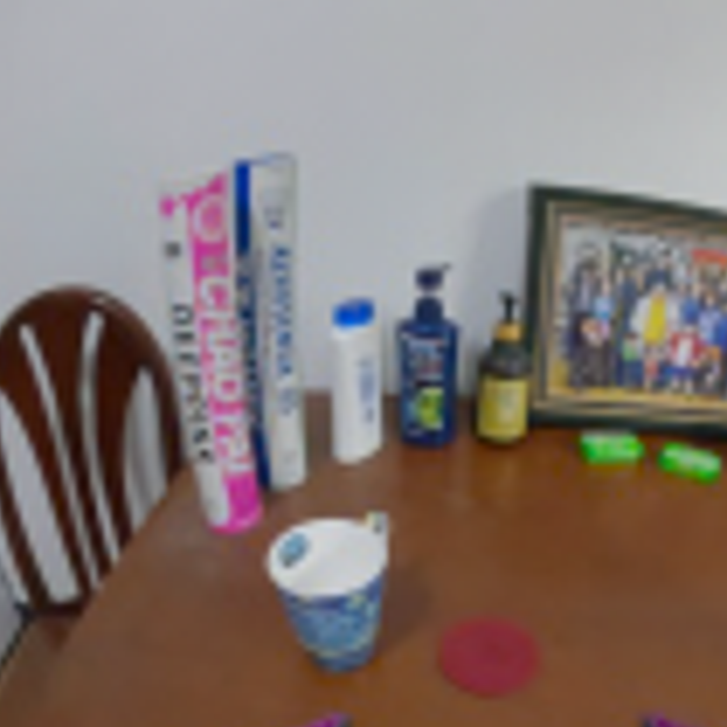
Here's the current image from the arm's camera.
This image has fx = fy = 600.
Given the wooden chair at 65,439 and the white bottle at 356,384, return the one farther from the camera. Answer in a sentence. From the camera's viewpoint, the farther of the wooden chair at 65,439 and the white bottle at 356,384 is the wooden chair.
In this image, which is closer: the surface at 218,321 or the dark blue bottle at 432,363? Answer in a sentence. Of the surface at 218,321 and the dark blue bottle at 432,363, the lower depth value goes to the surface at 218,321.
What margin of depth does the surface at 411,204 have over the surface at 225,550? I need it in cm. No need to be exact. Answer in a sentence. Subtracting the depth of the surface at 225,550 from that of the surface at 411,204 gives 23 cm.
